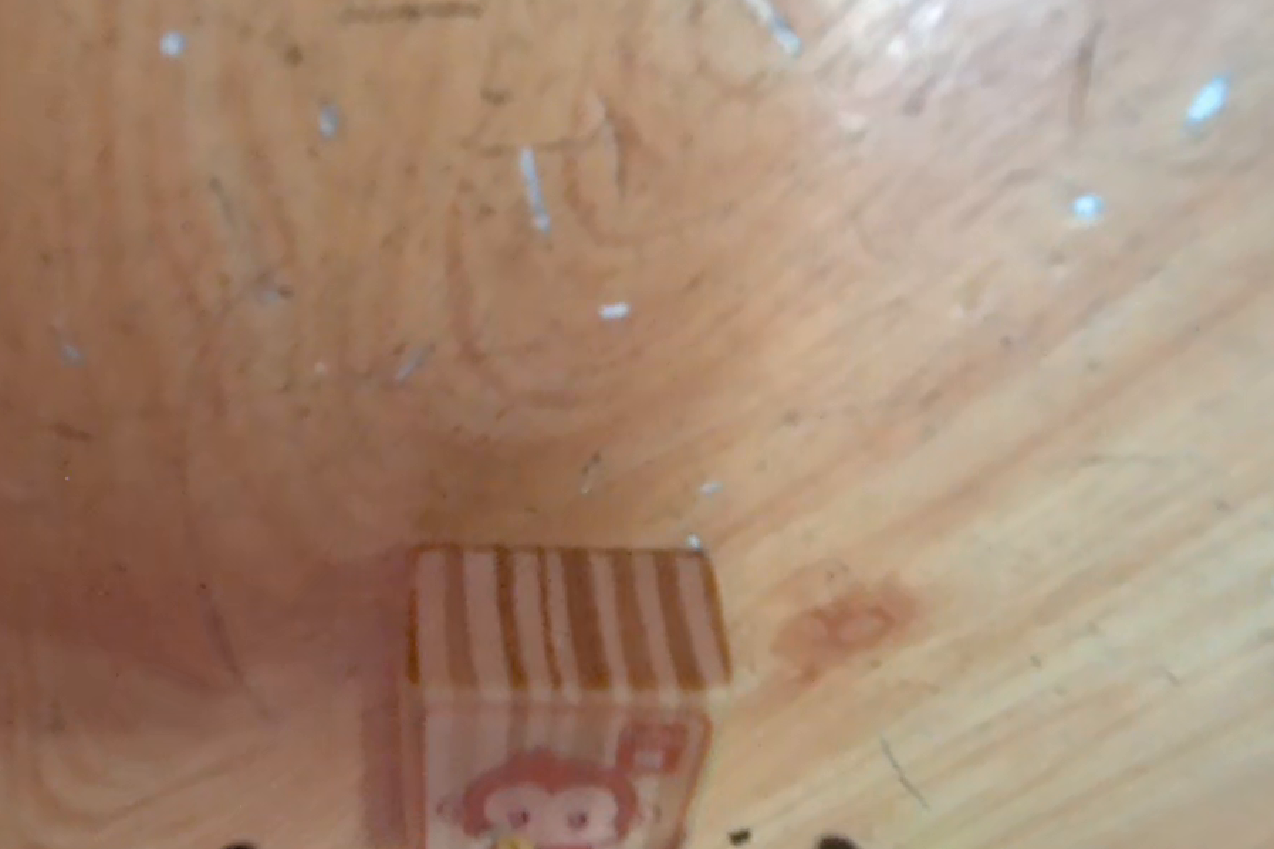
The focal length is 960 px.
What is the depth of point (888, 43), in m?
0.06
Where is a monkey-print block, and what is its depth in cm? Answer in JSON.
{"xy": [570, 677], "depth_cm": 8.1}
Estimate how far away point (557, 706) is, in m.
0.08
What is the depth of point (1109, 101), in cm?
6.5
